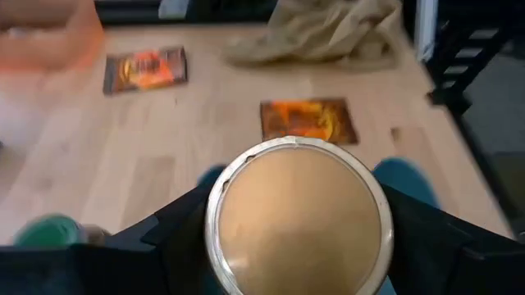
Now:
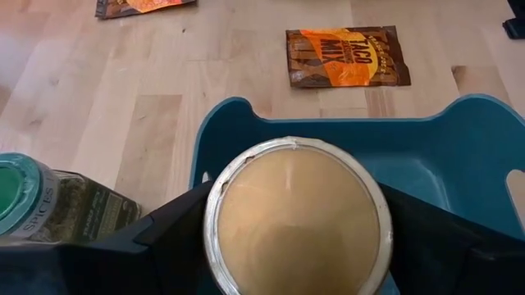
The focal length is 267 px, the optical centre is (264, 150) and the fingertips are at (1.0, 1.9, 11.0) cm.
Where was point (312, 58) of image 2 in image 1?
[281, 124]
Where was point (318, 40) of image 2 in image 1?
[286, 110]
